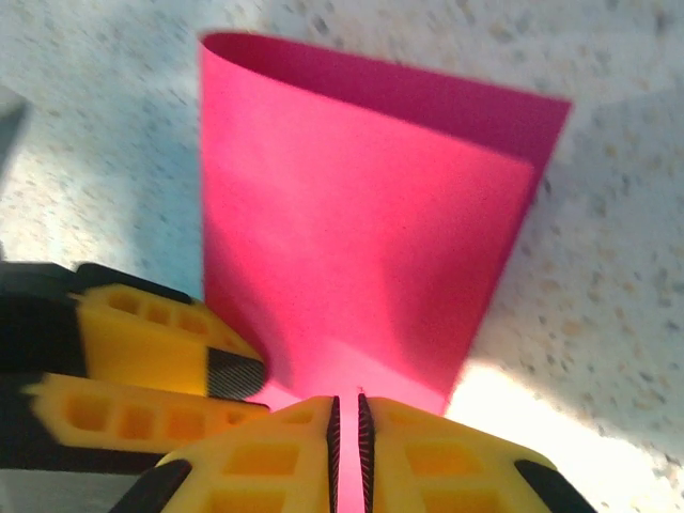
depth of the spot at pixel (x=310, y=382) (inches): 5.4
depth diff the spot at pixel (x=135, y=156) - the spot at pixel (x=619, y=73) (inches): 3.6
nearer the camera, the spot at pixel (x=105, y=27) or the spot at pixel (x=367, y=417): spot at pixel (x=367, y=417)
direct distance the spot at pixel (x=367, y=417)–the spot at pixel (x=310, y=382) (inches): 2.4
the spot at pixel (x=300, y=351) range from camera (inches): 5.4
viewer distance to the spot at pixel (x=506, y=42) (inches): 3.5
